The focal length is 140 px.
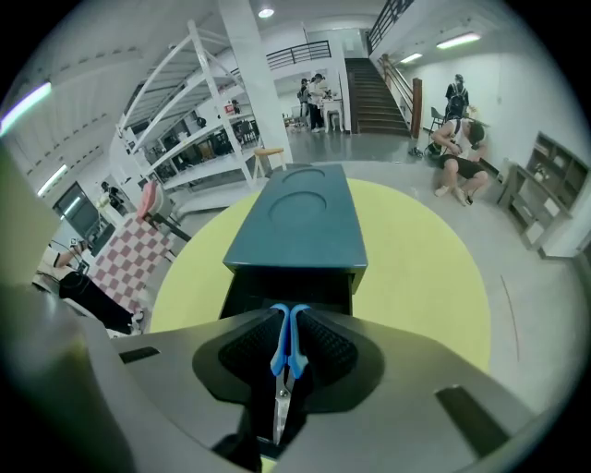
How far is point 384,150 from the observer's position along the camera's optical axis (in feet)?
4.87

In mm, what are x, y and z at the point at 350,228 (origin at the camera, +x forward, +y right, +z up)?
(134, 58, 10)

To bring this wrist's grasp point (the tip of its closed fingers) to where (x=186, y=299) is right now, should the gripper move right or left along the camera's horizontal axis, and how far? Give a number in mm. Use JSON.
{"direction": "left", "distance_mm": 180}

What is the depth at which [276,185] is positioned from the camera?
232mm

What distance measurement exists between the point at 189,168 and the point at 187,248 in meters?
2.44

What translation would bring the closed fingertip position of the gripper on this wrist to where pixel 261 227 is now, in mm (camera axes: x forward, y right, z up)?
(55, -30, 66)

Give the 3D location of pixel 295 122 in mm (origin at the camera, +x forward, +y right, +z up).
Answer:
(4407, 79, 4450)

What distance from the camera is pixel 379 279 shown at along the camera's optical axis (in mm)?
163

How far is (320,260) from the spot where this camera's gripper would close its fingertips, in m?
0.05

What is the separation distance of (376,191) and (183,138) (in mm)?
6542

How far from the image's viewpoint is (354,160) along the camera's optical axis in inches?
54.02

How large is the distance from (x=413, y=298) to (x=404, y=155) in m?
2.06

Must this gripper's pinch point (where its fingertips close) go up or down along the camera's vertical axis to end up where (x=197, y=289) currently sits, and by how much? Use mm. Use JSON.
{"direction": "down", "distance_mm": 37}

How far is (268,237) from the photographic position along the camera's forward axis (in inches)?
5.82

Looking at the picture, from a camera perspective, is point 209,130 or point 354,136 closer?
point 209,130

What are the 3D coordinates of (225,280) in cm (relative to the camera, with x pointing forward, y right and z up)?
(21.3, -11.1, -6.9)

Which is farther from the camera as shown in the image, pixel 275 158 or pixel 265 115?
pixel 275 158

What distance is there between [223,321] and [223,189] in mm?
2259

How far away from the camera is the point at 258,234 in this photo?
155 millimetres

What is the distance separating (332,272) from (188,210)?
8.168ft

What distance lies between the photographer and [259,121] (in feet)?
3.81

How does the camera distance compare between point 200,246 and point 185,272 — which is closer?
point 185,272

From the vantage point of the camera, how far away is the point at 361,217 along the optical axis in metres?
0.24

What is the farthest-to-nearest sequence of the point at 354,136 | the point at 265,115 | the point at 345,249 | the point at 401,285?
the point at 354,136, the point at 265,115, the point at 401,285, the point at 345,249

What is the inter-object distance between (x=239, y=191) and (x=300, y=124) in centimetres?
457.6

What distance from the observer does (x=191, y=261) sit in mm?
256

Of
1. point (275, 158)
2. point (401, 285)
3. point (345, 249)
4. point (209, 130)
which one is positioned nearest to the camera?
point (345, 249)
